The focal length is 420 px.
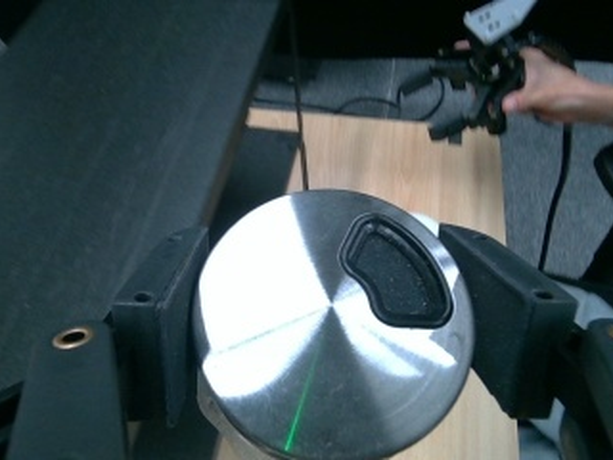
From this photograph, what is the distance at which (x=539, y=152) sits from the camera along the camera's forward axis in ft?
5.136

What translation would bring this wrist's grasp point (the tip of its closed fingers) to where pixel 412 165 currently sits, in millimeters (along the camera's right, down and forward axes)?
(177, -116, 605)

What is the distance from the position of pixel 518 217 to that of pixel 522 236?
0.073 m

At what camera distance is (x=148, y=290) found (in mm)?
74

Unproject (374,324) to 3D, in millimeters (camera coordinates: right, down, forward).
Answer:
(13, 18, 81)

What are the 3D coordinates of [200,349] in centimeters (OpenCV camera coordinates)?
(-2.0, 2.3, 7.7)

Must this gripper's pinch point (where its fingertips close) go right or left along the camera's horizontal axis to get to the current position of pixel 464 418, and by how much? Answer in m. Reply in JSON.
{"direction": "right", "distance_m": 0.191}

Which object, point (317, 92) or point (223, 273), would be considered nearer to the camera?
point (223, 273)

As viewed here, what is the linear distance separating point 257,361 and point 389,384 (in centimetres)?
2.4

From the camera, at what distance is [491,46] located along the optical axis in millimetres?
597

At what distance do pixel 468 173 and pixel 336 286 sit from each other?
68.6 cm

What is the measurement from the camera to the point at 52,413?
0.168 ft

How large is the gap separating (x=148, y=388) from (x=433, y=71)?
2.214ft

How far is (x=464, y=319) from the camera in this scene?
0.084m

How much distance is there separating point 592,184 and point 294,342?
1.726m

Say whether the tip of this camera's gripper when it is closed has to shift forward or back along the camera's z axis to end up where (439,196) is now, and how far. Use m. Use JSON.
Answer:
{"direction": "forward", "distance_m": 0.573}

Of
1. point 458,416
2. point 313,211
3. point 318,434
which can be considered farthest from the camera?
point 458,416

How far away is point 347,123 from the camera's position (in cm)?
77.3

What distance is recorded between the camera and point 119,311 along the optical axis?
6.9 centimetres

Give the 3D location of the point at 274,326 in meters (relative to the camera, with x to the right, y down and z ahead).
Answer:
(-0.006, 0.019, 0.079)

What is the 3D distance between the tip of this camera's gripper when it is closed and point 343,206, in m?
0.024

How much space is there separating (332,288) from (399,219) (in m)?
0.023

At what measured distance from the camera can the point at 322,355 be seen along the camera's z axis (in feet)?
0.254

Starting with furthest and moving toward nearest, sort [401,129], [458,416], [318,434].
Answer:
1. [401,129]
2. [458,416]
3. [318,434]

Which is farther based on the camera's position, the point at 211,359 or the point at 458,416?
the point at 458,416

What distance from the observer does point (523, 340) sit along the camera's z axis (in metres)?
0.077
